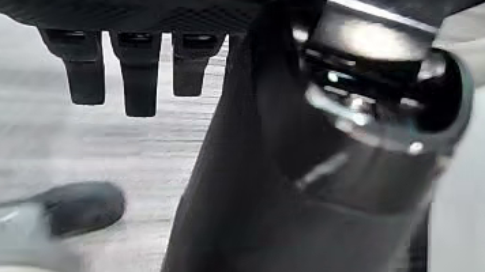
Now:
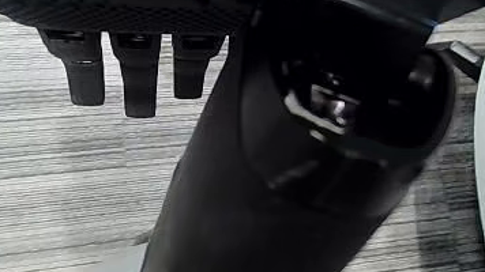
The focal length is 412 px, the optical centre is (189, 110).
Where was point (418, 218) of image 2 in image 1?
hidden
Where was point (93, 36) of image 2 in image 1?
on the gripper
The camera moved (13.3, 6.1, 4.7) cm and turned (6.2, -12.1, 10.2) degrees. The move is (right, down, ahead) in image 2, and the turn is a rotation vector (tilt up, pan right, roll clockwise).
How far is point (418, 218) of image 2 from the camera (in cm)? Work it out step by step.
Match in image 1: hidden, so can't triangulate
Estimated depth ~ 54.9 cm
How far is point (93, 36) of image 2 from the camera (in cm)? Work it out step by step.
Match in image 1: it moves with the camera, so can't triangulate
Estimated depth ~ 11.1 cm
